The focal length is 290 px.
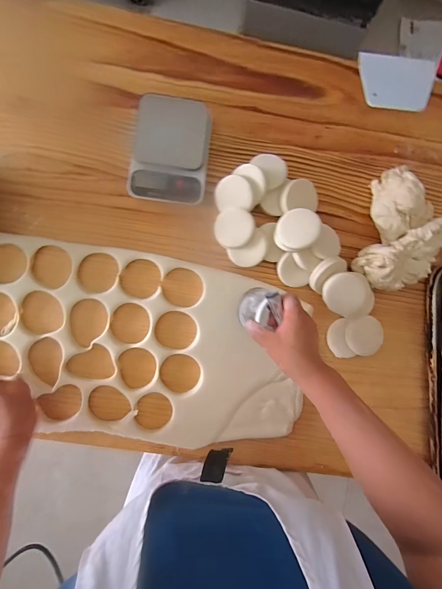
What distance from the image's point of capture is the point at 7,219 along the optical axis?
1.633ft

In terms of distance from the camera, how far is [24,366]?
0.49m

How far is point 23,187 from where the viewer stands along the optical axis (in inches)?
19.71

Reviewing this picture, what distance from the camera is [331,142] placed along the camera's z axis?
0.55 meters

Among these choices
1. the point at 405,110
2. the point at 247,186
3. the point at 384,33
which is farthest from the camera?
the point at 384,33

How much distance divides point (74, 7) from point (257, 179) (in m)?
0.44

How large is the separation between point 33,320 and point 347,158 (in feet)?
2.08

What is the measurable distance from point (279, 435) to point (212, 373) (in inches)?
6.36

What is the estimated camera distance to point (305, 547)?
20.7 cm

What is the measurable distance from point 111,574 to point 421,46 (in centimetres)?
158.8

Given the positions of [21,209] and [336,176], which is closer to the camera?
[21,209]

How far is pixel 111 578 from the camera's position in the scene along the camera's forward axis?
18.9 centimetres

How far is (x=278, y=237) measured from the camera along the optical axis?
0.50m

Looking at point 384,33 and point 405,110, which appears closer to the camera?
point 405,110

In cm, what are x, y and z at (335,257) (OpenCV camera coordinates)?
(20.0, -6.4, 51.1)

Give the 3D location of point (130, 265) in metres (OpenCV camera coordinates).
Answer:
(-0.154, -0.048, 0.504)

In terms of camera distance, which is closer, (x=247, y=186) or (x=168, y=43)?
(x=247, y=186)

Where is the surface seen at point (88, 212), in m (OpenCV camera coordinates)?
(-0.234, -0.145, 0.526)

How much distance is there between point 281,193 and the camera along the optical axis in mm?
511

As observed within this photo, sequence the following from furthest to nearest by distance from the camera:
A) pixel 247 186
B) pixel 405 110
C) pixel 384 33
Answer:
pixel 384 33
pixel 405 110
pixel 247 186

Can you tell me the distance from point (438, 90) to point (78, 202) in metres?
0.70

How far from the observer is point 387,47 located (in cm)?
116.4

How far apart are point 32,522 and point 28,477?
0.533 feet
